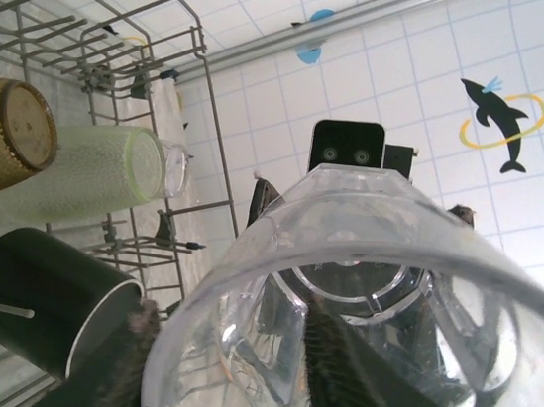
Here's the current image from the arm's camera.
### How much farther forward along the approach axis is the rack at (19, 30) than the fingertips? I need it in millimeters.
345

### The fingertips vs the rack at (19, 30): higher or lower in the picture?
lower

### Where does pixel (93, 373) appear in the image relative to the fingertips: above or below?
below

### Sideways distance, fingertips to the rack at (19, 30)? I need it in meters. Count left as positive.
0.214

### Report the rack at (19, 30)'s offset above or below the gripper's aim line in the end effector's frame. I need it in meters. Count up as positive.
0.034

